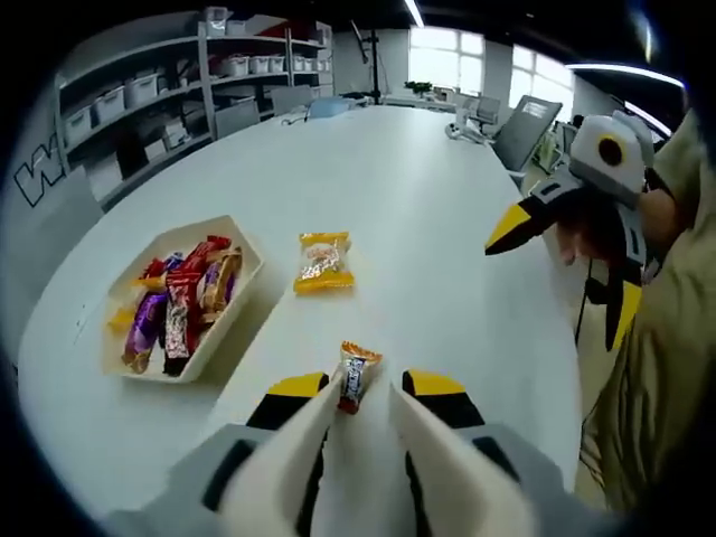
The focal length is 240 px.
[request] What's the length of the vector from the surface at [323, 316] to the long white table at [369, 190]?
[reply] That's roughly 0.22 m.
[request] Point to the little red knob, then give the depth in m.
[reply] I don't see the little red knob anywhere in the frame.
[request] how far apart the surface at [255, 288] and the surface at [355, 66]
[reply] ~4.86 m
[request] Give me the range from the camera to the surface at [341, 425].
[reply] Maybe 0.12 m.
